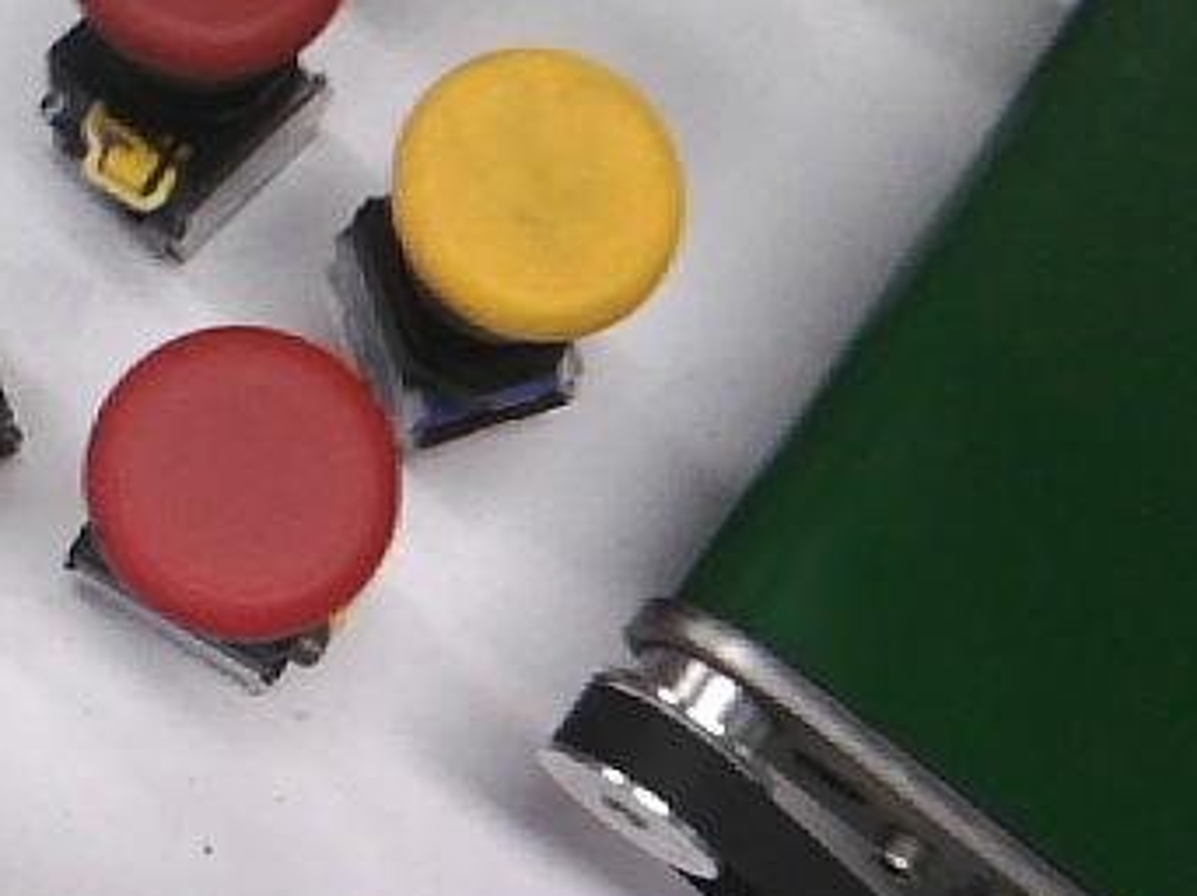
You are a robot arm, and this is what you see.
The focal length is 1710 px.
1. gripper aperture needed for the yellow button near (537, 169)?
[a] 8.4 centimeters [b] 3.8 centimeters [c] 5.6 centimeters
b
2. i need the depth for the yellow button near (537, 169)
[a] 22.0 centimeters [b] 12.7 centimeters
a
